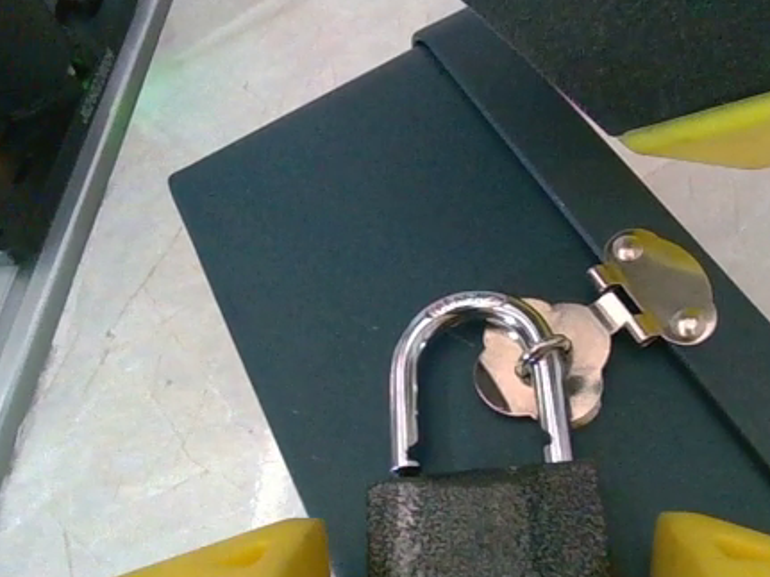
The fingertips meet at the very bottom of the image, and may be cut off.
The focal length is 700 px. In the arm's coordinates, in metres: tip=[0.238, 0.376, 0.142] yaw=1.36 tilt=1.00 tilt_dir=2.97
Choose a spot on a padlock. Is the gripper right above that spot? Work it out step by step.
Padlock: pixel (486, 567)
Where the gripper would land: (488, 556)
Offset right in the picture ≈ 0.001 m
Offset up in the picture ≈ -0.003 m
Picture right, in the arm's axes = (cos(yaw), sin(yaw)) = (cos(1.36), sin(1.36)) = (0.209, 0.978)
Picture up, in the arm's axes = (-sin(yaw), cos(yaw)) = (-0.978, 0.209)
Move = offset right × picture right + offset up × picture up = 0.001 × (0.209, 0.978) + (-0.003) × (-0.978, 0.209) = (0.003, 0.000) m
New position = tip + move = (0.238, 0.376) + (0.003, 0.000) = (0.241, 0.376) m
Length of the move = √(0.003² + 0.000²) = 0.003 m
Lined up (within 0.02 m)? 0.003 < 0.02, so yes
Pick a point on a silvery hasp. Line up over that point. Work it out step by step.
Silvery hasp: pixel (661, 286)
Where the gripper would land: (488, 556)
Offset right in the picture ≈ 0.027 m
Offset up in the picture ≈ 0.040 m
Picture right, in the arm's axes = (cos(yaw), sin(yaw)) = (cos(1.36), sin(1.36)) = (0.209, 0.978)
Picture up, in the arm's axes = (-sin(yaw), cos(yaw)) = (-0.978, 0.209)
Move = offset right × picture right + offset up × picture up = 0.027 × (0.209, 0.978) + 0.040 × (-0.978, 0.209) = (-0.033, 0.035) m
New position = tip + move = (0.238, 0.376) + (-0.033, 0.035) = (0.205, 0.411) m
Length of the move = √((-0.033)² + 0.035²) = 0.048 m
Lined up already (within 0.02 m)? 0.048 ≥ 0.02, so no
